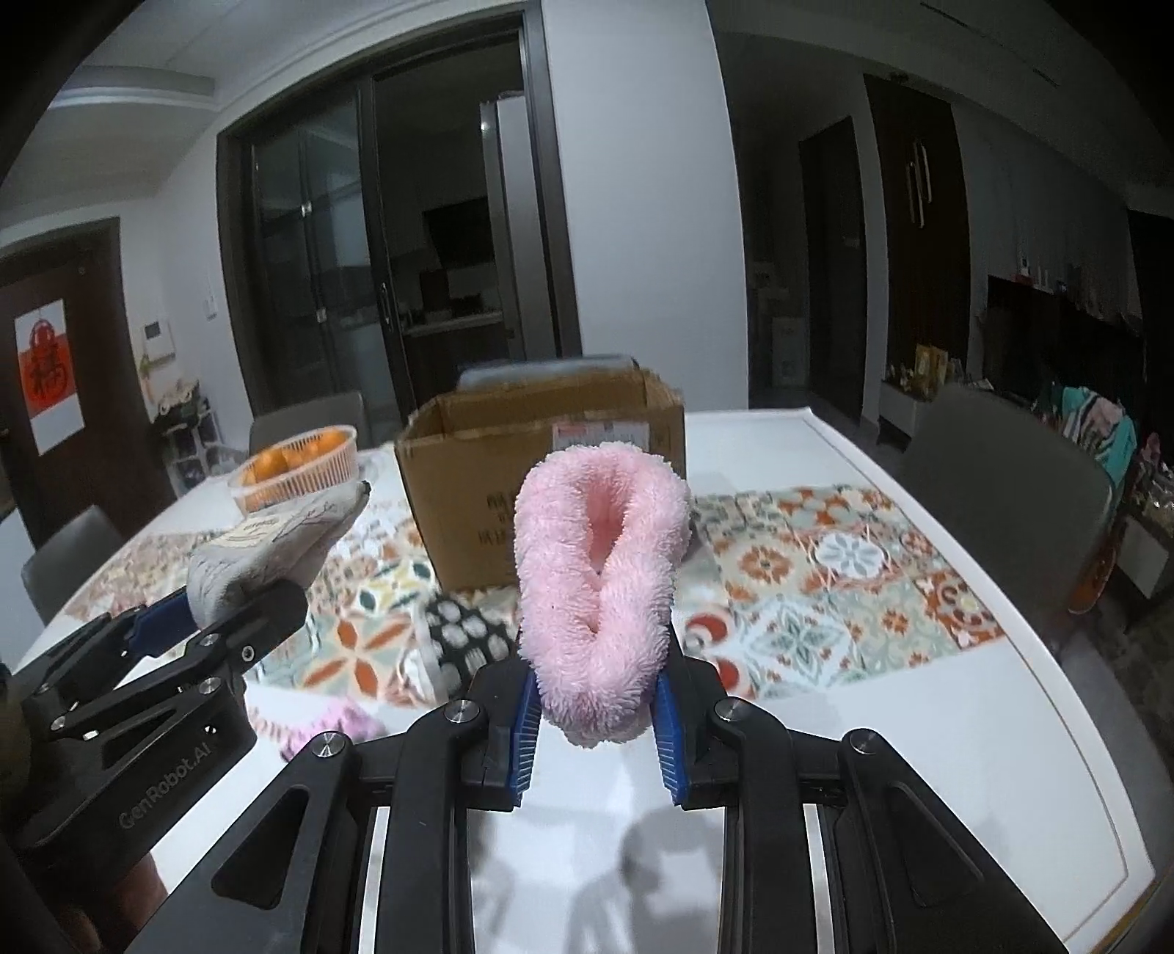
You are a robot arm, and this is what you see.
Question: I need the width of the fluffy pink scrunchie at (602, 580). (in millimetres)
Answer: 37

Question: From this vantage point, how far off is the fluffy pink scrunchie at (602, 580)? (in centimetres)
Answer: 11.0

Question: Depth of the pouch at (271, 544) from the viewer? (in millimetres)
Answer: 122

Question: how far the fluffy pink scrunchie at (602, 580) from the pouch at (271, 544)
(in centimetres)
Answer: 10.9

